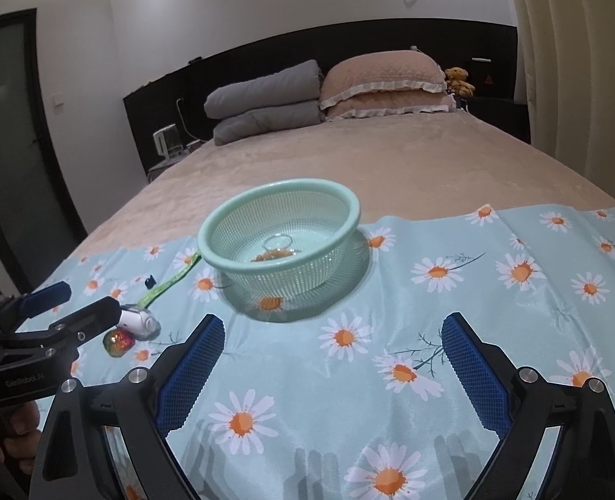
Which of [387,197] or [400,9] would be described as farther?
[400,9]

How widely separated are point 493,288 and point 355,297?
6.19 inches

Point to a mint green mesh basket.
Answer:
[239,228]

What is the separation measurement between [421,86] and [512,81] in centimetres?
85.9

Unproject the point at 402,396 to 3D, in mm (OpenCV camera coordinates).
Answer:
(75, 122, 200)

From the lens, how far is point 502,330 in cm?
21.5

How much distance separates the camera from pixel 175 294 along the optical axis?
371mm

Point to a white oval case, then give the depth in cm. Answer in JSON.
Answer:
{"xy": [137, 321], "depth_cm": 30.9}

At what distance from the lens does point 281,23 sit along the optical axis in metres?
1.364

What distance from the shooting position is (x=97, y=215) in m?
1.635

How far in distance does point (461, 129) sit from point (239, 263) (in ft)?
3.073

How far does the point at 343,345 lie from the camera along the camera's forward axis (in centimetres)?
26.4

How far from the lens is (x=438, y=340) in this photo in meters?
0.240

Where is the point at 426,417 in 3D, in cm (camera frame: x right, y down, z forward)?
(9.0, 13.3, 17.8)

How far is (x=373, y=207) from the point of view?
0.461m

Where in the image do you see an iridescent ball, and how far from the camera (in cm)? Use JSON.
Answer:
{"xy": [118, 342], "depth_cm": 29.7}

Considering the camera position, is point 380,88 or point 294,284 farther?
point 380,88

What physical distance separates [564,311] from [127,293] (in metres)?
0.595

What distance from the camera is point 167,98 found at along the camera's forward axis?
5.644 ft

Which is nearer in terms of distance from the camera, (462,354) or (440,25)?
(462,354)
